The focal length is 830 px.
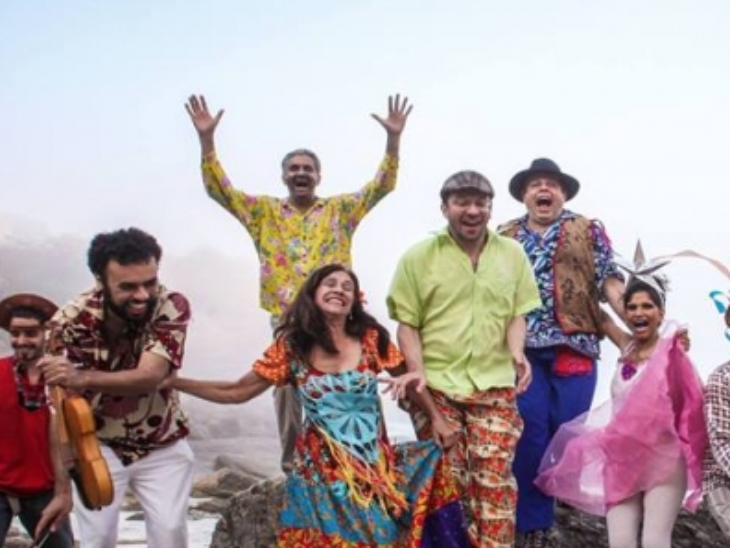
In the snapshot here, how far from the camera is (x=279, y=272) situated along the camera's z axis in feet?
18.5

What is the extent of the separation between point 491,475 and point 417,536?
543 mm

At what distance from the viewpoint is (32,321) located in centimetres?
527

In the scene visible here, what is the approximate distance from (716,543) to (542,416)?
5.35ft

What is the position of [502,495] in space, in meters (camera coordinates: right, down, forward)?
(0.71, 1.15, 4.22)

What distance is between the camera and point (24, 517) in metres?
5.41

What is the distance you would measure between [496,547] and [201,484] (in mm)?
10611

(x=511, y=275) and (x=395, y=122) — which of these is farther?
(x=395, y=122)

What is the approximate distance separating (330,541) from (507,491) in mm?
968

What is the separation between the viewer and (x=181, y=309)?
4.35m

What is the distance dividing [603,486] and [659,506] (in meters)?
0.34

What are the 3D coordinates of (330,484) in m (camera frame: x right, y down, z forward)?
(-0.16, 1.01, 4.01)

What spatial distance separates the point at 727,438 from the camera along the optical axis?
160 inches

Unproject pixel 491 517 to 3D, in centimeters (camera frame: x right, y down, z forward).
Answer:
(64, 125, 418)

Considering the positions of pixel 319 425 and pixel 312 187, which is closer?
pixel 319 425

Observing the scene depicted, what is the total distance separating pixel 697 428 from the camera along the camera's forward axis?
4.30 meters

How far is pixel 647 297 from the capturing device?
15.0 ft

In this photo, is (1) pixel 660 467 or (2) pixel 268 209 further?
(2) pixel 268 209

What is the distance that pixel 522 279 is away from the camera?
4654mm

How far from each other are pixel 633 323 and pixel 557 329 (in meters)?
0.53

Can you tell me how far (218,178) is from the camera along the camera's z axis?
19.5 ft
